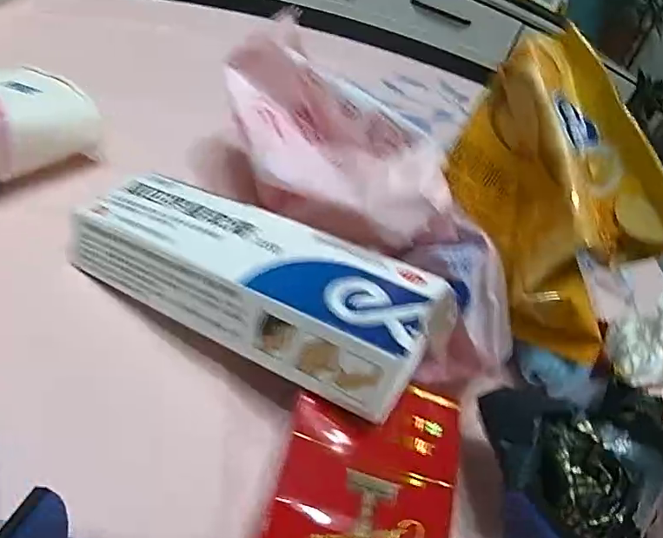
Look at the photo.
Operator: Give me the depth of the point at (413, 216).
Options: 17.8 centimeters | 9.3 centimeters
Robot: 17.8 centimeters
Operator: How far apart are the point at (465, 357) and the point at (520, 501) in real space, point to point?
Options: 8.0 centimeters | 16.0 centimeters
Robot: 8.0 centimeters
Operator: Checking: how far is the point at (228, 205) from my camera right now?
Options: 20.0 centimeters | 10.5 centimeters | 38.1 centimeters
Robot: 20.0 centimeters
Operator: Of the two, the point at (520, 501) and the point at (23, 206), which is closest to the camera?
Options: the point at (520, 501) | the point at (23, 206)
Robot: the point at (520, 501)
